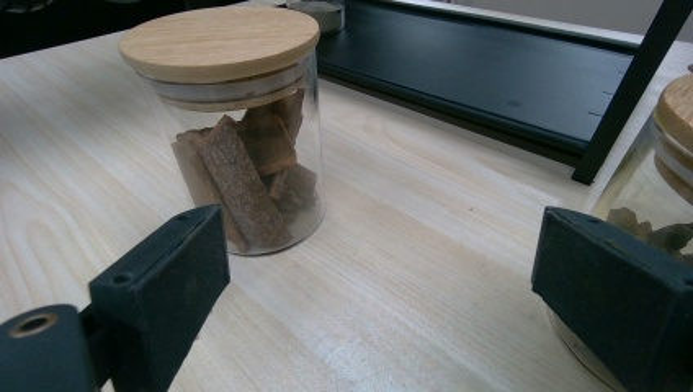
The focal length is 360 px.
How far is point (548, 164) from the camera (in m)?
0.209
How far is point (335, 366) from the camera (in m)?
0.122
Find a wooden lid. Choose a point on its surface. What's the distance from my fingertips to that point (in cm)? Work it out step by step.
Where the fingertips would meet: pixel (374, 217), depth ≈ 11.2 cm
Wooden lid: pixel (210, 44), depth ≈ 11.3 cm
Forward = object depth − fingertip depth = 11.3 − 11.2 = 0.1 cm
Right of the fingertips ≈ -5.2 cm
Down from the fingertips ≈ -5.5 cm
Distance = √(forward² + right² + down²) = √(0.1² + (-5.2)² + (-5.5)²) = 7.6 cm
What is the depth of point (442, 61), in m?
0.304
